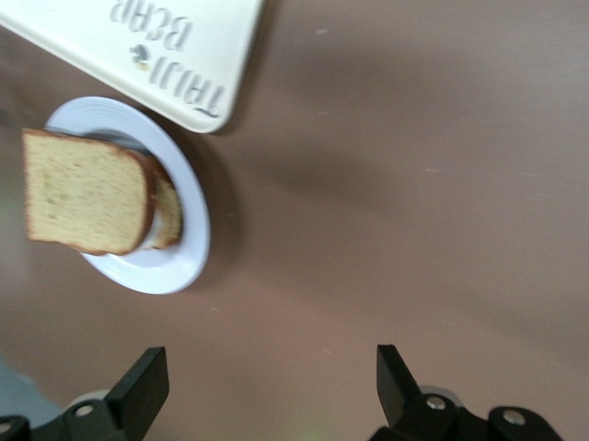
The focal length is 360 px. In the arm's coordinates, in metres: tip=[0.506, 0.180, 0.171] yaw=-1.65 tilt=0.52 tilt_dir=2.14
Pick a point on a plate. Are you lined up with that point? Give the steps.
Plate: at (175, 265)
Spot straight below the gripper: (365, 214)
Error right in the picture ≈ -0.195 m
Error up in the picture ≈ -0.080 m
Picture right, in the arm's axes = (cos(yaw), sin(yaw)) = (cos(-1.65), sin(-1.65)) = (-0.079, -0.997)
Picture up, in the arm's axes = (-sin(yaw), cos(yaw)) = (0.997, -0.079)
Move = error right × picture right + error up × picture up = -0.195 × (-0.079, -0.997) + (-0.080) × (0.997, -0.079) = (-0.064, 0.201) m
Goal = tip + move = (0.506, 0.180) + (-0.064, 0.201) = (0.442, 0.381) m
Distance to move = √((-0.064)² + 0.201²) = 0.211 m
Lined up (within 0.02 m)? 0.211 ≥ 0.02, so no
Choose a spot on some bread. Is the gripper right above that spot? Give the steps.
Bread: at (86, 191)
Spot straight below the gripper: (365, 214)
Error right in the picture ≈ -0.251 m
Error up in the picture ≈ 0.012 m
Picture right, in the arm's axes = (cos(yaw), sin(yaw)) = (cos(-1.65), sin(-1.65)) = (-0.079, -0.997)
Picture up, in the arm's axes = (-sin(yaw), cos(yaw)) = (0.997, -0.079)
Move = error right × picture right + error up × picture up = -0.251 × (-0.079, -0.997) + 0.012 × (0.997, -0.079) = (0.032, 0.249) m
Goal = tip + move = (0.506, 0.180) + (0.032, 0.249) = (0.538, 0.429) m
Distance to move = √(0.032² + 0.249²) = 0.251 m
Lined up (within 0.02 m)? 0.251 ≥ 0.02, so no
